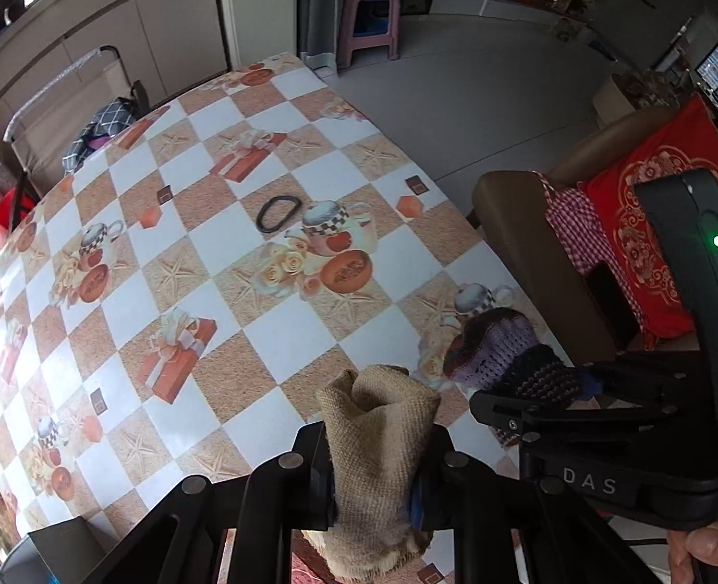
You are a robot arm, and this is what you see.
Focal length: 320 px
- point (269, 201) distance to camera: 326 mm.
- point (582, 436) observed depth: 81 mm.
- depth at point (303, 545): 223 mm.
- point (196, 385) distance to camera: 263 mm.
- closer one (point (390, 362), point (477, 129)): Point (390, 362).
